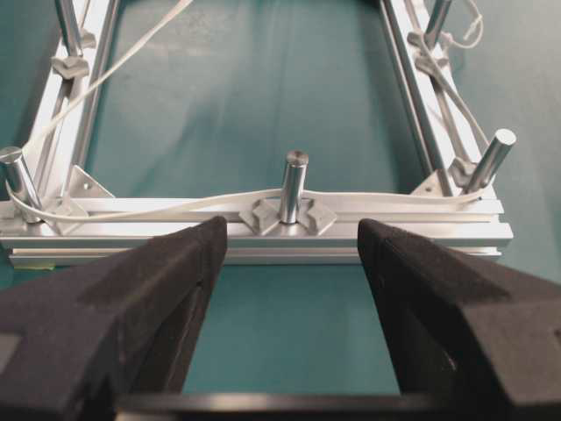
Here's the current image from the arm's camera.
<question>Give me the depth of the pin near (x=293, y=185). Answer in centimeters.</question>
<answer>30.8 centimeters</answer>
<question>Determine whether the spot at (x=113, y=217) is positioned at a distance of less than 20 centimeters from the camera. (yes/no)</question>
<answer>No</answer>
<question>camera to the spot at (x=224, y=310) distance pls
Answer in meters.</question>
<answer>0.333 meters</answer>
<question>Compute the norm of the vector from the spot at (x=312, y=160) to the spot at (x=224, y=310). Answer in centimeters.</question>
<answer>13.9 centimeters</answer>
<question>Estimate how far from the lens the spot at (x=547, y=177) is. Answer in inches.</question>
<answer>16.7 inches</answer>
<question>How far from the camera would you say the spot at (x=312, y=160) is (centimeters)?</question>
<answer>41.5 centimeters</answer>
